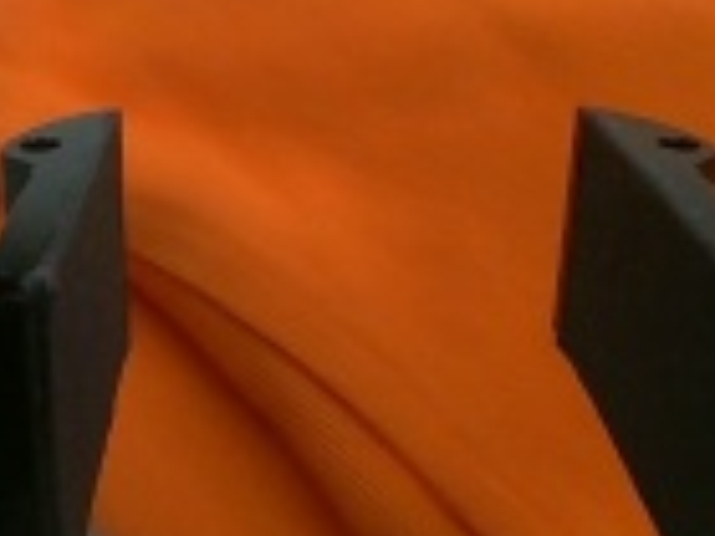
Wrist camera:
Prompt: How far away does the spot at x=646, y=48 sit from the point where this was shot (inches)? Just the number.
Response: 7

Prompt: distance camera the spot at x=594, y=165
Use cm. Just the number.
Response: 10

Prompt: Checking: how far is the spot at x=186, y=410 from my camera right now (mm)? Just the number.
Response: 140

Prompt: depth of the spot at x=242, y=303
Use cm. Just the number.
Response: 14

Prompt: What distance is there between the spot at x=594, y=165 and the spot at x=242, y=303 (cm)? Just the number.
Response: 5

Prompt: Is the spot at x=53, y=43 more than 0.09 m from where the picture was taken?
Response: yes

